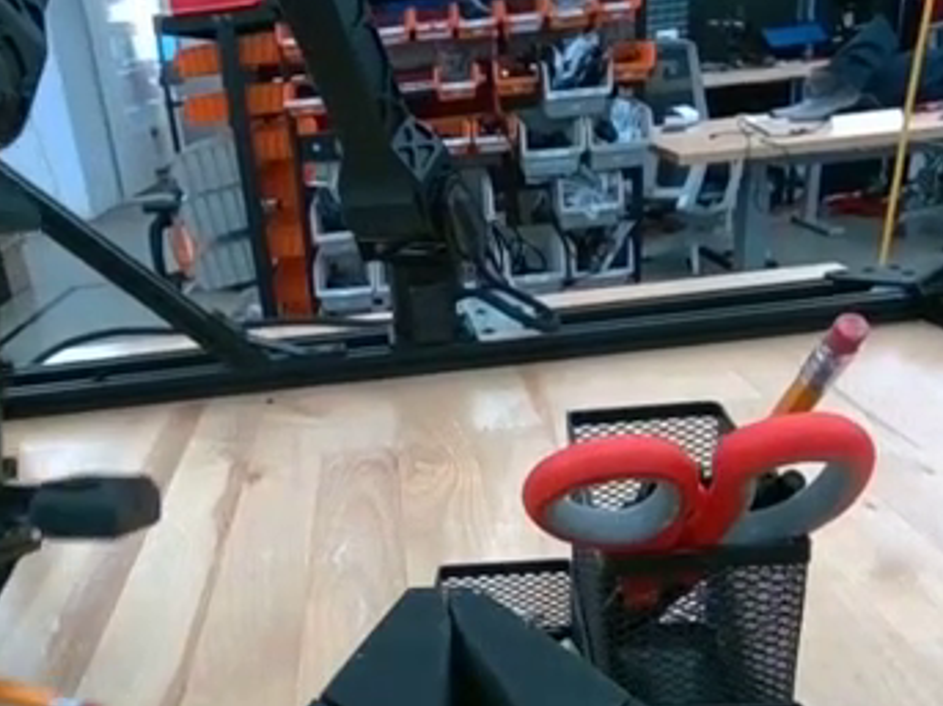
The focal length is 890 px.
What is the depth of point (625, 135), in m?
2.098
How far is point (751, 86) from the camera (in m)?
3.477
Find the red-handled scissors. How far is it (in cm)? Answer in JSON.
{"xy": [694, 512], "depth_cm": 21.0}
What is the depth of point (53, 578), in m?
0.462
